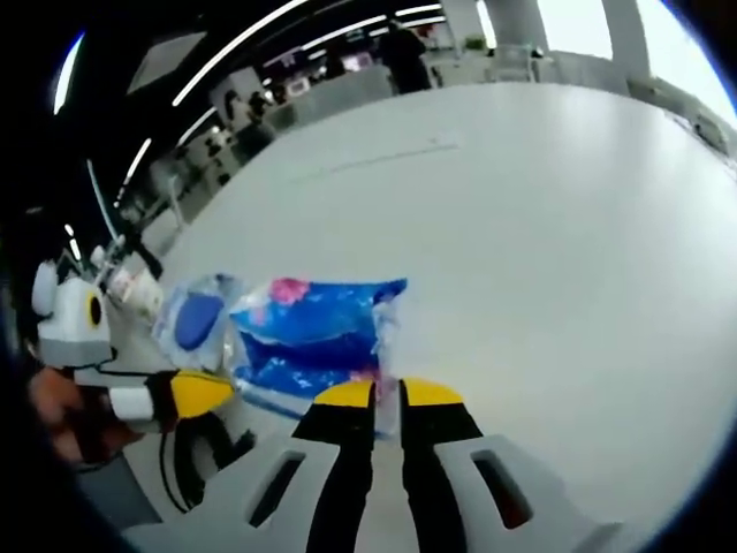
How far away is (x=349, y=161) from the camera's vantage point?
37.6 cm

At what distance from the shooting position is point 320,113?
88.5cm

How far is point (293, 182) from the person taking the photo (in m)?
0.41

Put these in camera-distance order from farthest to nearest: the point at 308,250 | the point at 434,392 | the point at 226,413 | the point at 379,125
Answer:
the point at 379,125 > the point at 308,250 > the point at 226,413 > the point at 434,392

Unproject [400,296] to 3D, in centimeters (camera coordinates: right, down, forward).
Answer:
(1.5, 1.8, 17.1)

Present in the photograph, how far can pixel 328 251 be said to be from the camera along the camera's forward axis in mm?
232

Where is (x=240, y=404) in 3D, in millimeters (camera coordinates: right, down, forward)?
(-110, 107, 149)

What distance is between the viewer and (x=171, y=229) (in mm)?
1349

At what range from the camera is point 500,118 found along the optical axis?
34.2 cm

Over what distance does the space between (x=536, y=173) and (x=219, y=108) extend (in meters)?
4.24

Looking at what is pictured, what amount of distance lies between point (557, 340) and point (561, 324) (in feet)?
0.04

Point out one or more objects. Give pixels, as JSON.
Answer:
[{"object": "blue tissue packet", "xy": [305, 328]}, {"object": "clear bottle", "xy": [141, 293]}, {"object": "coiled black cable", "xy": [187, 455]}]

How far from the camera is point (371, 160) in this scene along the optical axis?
349 millimetres

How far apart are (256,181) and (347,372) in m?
0.57

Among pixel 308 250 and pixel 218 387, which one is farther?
pixel 308 250

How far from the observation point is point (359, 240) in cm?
22.7

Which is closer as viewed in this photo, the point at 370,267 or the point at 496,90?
the point at 370,267

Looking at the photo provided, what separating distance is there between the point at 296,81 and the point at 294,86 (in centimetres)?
9.7
